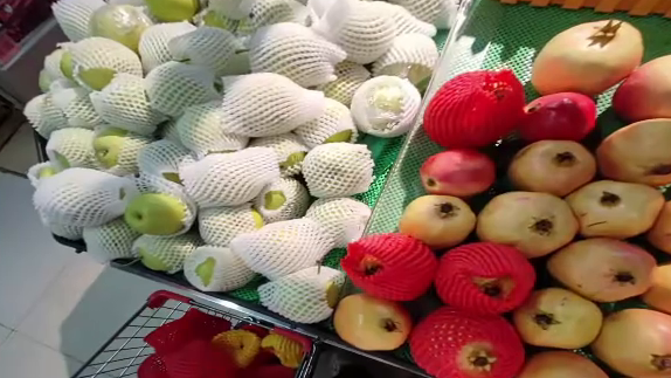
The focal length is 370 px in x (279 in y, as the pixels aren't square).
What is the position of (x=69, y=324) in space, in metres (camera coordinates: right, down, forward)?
(-1.239, 0.829, 1.503)

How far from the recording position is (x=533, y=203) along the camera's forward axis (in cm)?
38.7

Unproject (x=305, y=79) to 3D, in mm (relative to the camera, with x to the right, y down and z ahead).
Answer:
(-40, -175, 502)

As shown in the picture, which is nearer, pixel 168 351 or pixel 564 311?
pixel 564 311

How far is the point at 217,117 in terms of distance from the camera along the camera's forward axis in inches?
18.05

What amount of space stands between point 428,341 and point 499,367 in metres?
0.068

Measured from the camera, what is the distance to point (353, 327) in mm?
371

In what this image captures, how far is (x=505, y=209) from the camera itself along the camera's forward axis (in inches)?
15.41

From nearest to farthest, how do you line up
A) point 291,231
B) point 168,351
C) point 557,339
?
point 557,339
point 291,231
point 168,351

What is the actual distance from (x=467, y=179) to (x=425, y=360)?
0.847 feet

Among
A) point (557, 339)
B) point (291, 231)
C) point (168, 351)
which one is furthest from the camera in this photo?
point (168, 351)

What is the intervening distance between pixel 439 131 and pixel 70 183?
17.51 inches

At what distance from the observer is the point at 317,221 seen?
0.458 meters

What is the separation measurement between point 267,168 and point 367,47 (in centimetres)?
23.9

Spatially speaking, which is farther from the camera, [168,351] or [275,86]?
[168,351]

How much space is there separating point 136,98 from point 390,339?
48.7 cm

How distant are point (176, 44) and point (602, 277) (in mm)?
598

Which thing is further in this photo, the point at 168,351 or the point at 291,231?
the point at 168,351

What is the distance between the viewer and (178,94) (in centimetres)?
47.4

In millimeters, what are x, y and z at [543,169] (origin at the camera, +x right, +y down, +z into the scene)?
(221, -22, 425)

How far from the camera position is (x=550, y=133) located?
457 millimetres

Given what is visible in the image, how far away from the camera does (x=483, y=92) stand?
1.324 ft

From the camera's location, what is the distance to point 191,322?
0.764m
